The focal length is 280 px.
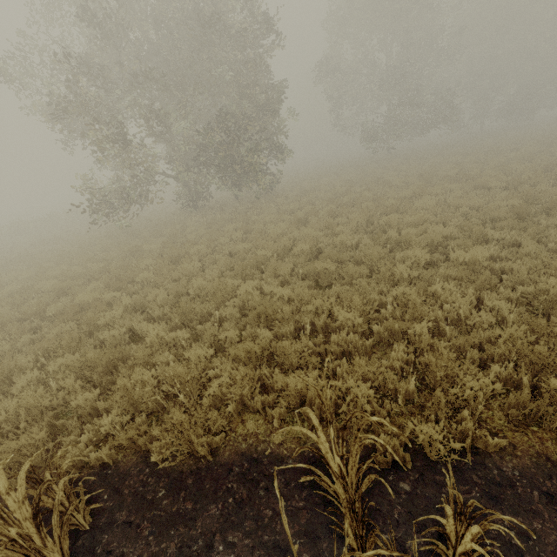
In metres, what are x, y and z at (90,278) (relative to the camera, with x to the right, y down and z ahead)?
(-7.10, 0.02, 10.54)

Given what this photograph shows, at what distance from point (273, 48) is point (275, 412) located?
61.8 feet

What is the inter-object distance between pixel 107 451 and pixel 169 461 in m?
0.90

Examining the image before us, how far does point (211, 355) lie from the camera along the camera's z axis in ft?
18.5

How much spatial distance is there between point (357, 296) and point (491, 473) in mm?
3050

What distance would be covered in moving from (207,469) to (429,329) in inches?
173

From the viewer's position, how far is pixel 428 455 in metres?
3.29

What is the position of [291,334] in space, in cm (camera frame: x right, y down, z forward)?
(26, 114, 568)

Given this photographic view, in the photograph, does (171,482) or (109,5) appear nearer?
(171,482)

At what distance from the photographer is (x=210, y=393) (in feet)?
15.3

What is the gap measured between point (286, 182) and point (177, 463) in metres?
24.8

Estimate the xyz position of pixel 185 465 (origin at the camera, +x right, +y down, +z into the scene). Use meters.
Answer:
(-1.24, 2.51, 3.74)

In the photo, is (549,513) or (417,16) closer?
(549,513)

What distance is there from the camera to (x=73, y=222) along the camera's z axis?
88.8 ft

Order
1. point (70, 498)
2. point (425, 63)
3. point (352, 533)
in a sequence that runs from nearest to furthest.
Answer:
point (352, 533), point (70, 498), point (425, 63)

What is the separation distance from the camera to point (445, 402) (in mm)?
3527

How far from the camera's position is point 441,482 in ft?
10.0

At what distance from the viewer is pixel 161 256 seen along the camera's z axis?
12852 mm

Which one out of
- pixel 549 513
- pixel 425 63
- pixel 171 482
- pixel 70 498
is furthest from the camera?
pixel 425 63

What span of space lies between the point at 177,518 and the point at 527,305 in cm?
673

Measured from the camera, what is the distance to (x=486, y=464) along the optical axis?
312 centimetres

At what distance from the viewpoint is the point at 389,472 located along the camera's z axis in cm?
323

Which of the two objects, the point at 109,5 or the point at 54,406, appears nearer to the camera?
the point at 54,406
